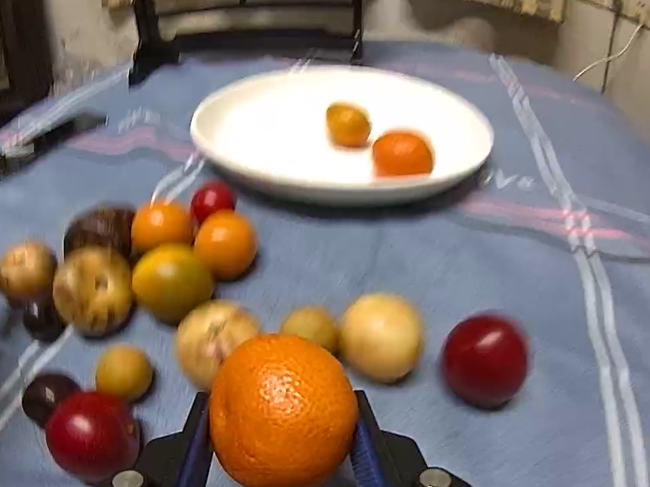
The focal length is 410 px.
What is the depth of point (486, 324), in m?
0.154
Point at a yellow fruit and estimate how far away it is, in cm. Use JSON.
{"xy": [124, 371], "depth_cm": 16.8}
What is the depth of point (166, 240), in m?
0.228
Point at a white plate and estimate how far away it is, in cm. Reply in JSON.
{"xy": [261, 128], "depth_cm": 36.2}
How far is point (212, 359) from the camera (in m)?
0.161
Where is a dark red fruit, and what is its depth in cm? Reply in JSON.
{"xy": [486, 349], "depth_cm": 14.9}
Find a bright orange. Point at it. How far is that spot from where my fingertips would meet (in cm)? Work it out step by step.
Where the fingertips would meet: pixel (287, 412), depth ≈ 12.9 cm
Bright orange: pixel (283, 410), depth ≈ 9.2 cm
Forward = object depth - fingertip depth = 9.2 - 12.9 = -3.7 cm
Right of the fingertips ≈ -0.1 cm
Down from the fingertips ≈ -1.1 cm
Straight-line distance = √(forward² + right² + down²) = √((-3.7)² + (-0.1)² + (-1.1)²) = 3.9 cm
